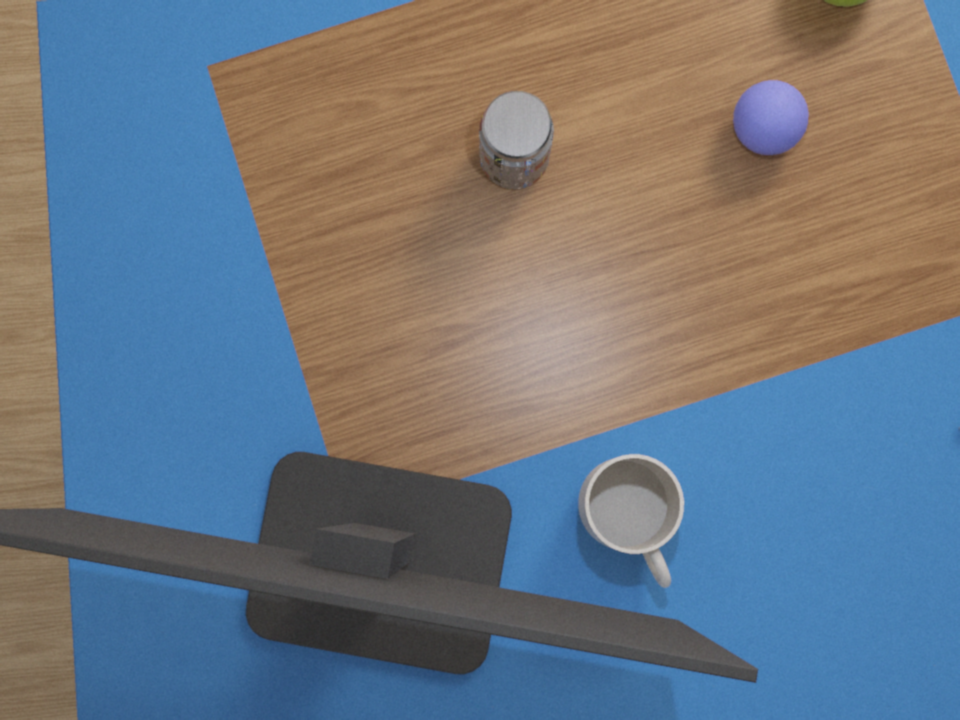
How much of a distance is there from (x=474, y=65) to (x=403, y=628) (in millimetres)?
523

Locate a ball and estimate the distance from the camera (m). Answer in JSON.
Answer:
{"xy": [770, 117], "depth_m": 1.153}

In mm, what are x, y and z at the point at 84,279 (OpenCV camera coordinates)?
(-365, -74, 1207)

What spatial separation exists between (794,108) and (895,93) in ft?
0.431

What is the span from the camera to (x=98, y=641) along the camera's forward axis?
1171 millimetres

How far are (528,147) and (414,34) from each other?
20.3cm

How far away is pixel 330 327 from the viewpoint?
1.200 meters

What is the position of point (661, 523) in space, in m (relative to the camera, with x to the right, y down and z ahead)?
(0.163, 0.147, 1.176)

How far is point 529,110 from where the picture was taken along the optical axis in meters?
1.113

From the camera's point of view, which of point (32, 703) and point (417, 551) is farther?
point (32, 703)

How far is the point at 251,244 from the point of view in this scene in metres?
1.210

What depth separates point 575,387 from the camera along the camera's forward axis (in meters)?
1.193

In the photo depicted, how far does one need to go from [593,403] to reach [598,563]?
0.144m

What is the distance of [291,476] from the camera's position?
46.31 inches

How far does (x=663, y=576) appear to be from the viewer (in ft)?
3.628

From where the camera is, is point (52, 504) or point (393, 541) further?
point (52, 504)

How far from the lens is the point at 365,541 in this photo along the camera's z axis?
90.2cm

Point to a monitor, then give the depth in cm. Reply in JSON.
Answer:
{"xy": [367, 574], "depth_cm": 90.0}

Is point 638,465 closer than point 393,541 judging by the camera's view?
No
